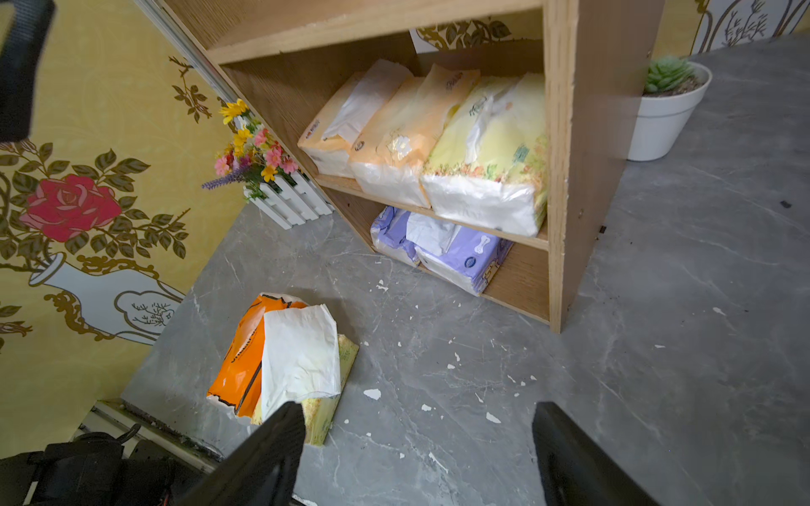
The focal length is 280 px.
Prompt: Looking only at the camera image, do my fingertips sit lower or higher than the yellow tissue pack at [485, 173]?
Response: lower

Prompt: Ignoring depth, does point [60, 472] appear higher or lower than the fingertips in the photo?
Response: lower

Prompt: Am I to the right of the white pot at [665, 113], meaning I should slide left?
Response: no

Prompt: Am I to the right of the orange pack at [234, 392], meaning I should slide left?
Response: yes

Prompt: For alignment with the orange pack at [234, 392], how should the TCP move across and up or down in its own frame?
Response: left by 23.3cm; down by 22.4cm

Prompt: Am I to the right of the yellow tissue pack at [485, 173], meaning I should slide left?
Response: no

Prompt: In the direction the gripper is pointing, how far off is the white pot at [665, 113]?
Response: 32.1cm

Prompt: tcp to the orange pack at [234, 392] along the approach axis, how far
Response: 18.8cm

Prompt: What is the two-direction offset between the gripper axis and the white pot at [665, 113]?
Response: right by 30.2cm; up by 7.7cm

